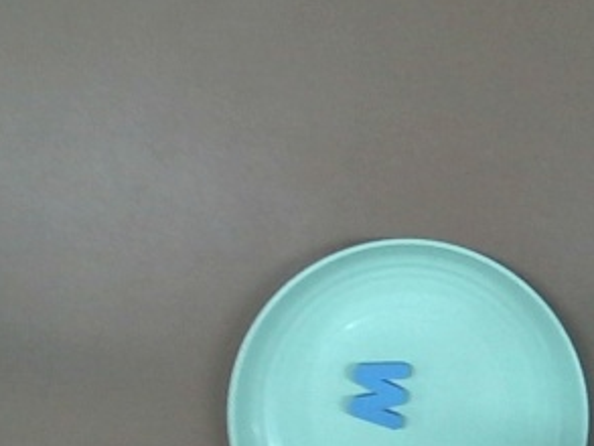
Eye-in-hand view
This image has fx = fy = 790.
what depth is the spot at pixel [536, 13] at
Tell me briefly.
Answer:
The range from the camera to the spot at pixel [536, 13] is 0.456 m.
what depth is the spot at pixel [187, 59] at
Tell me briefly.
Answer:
The range from the camera to the spot at pixel [187, 59] is 0.481 m.
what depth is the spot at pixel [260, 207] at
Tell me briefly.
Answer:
The range from the camera to the spot at pixel [260, 207] is 0.471 m.
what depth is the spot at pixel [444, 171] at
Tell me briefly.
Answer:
The range from the camera to the spot at pixel [444, 171] is 0.458 m.
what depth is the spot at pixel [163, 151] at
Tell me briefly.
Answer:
The range from the camera to the spot at pixel [163, 151] is 0.481 m.
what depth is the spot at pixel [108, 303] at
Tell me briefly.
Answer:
The range from the camera to the spot at pixel [108, 303] is 0.481 m.
